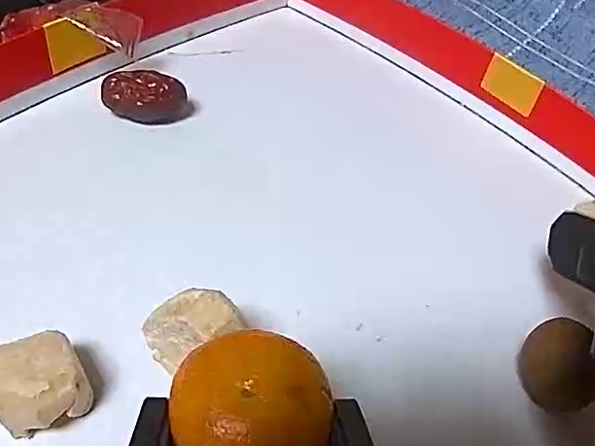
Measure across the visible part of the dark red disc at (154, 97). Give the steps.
Actual size ≈ 3.1 cm
Opposite edges: (100, 97), (188, 97)
Size in the image = 188 - 100 = 88 px
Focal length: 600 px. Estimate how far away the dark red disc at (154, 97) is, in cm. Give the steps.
Distance from the camera = focal length · actual size / size in the image = 600 · 3.1 / 88 = 21.1 cm
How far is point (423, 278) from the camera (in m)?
0.175
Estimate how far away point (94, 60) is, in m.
0.222
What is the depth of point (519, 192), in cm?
20.5
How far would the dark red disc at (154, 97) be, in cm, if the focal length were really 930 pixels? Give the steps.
Distance from the camera = focal length · actual size / size in the image = 930 · 3.1 / 88 = 32.8 cm
